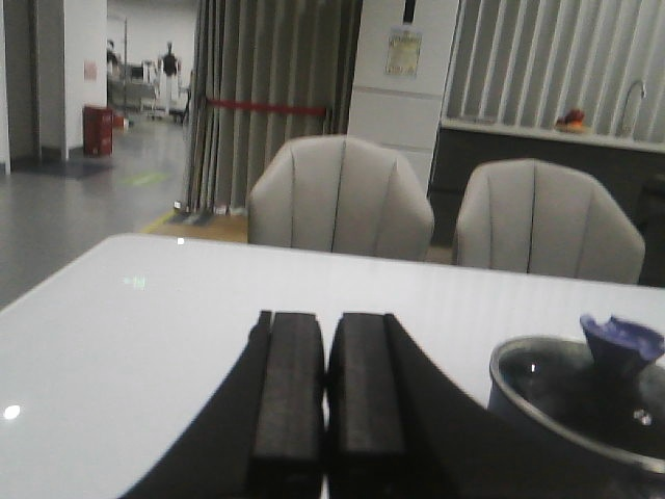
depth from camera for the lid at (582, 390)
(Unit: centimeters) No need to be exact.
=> Approximately 37 centimeters
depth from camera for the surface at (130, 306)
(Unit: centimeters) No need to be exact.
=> Approximately 63 centimeters
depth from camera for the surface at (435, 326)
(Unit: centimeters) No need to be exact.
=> Approximately 67 centimeters
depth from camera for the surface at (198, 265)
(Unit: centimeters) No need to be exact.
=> Approximately 79 centimeters
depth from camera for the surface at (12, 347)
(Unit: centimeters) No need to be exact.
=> Approximately 51 centimeters
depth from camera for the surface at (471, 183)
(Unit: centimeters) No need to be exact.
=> Approximately 137 centimeters
